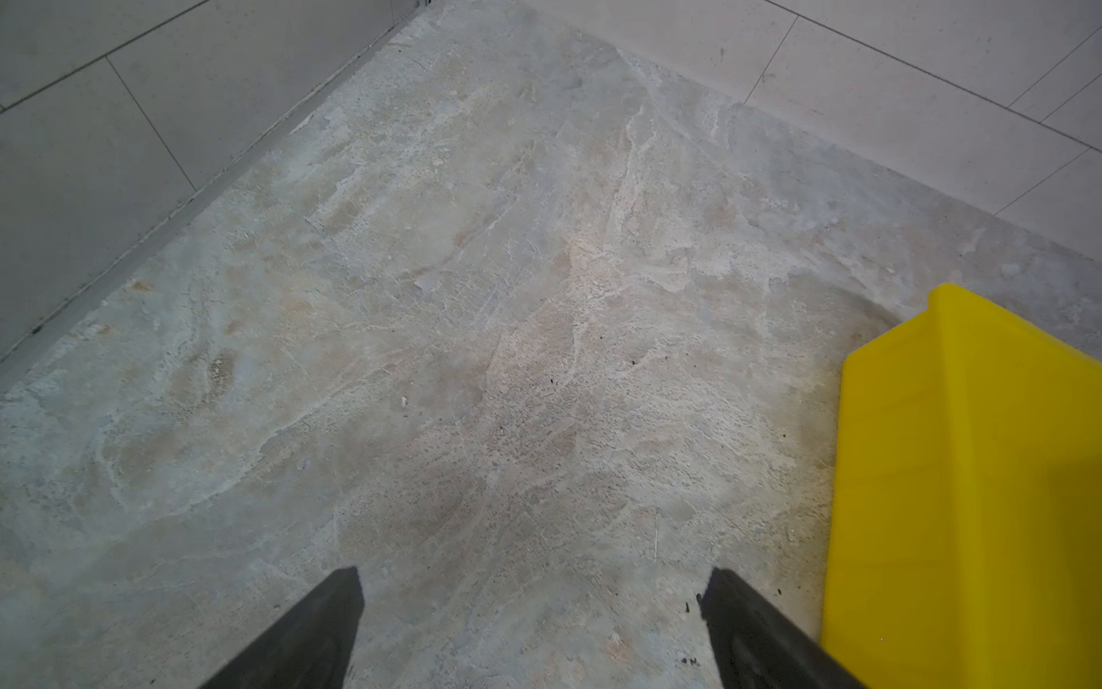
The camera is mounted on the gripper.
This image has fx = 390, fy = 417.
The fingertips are 10 cm off the floor.
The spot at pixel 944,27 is 10 cm above the floor.
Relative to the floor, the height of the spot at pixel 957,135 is 4 cm.
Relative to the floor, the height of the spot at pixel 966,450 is 7 cm.
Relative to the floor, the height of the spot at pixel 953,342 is 7 cm.
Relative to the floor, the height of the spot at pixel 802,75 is 3 cm.
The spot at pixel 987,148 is 4 cm above the floor.
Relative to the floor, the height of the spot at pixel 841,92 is 3 cm.
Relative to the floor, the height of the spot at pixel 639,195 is 0 cm.
